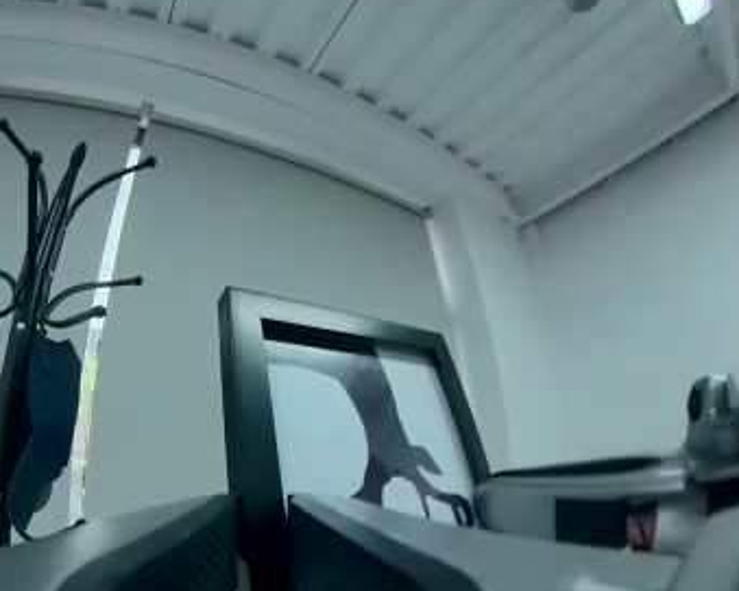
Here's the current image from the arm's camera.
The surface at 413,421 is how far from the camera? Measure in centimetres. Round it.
It's about 16 cm away.
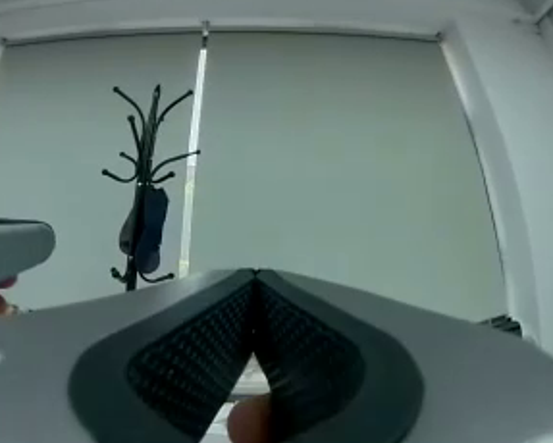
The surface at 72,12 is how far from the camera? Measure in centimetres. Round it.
It's about 139 cm away.
